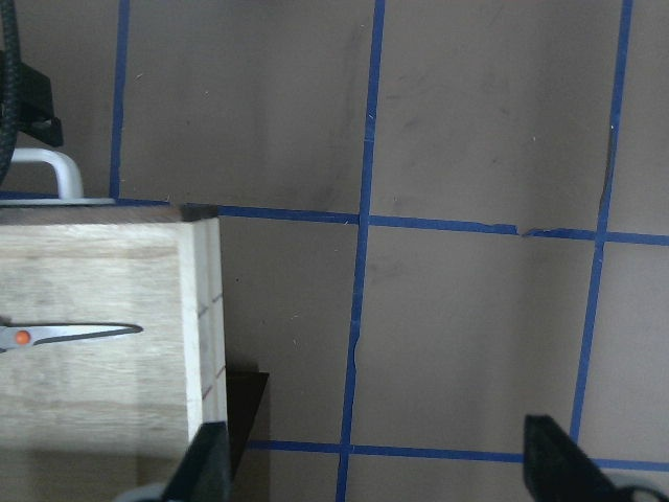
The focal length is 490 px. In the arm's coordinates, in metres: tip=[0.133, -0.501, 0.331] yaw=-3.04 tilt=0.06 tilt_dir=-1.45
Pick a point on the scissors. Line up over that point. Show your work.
Scissors: pixel (15, 337)
Going straight down, the gripper lands at: (352, 295)
Gap right in the image ≈ -0.236 m
Gap up in the image ≈ -0.002 m
Image right, in the arm's axes = (cos(yaw), sin(yaw)) = (cos(-3.04), sin(-3.04)) = (-0.995, -0.101)
Image up, in the arm's axes = (-sin(yaw), cos(yaw)) = (0.101, -0.995)
Move = gap right × image right + gap up × image up = -0.236 × (-0.995, -0.101) + (-0.002) × (0.101, -0.995) = (0.235, 0.026) m
Target = tip + move = (0.133, -0.501) + (0.235, 0.026) = (0.368, -0.475) m
Length of the move = √(0.235² + 0.026²) = 0.236 m
Lined up before moving (within 0.02 m)? 0.236 ≥ 0.02, so no
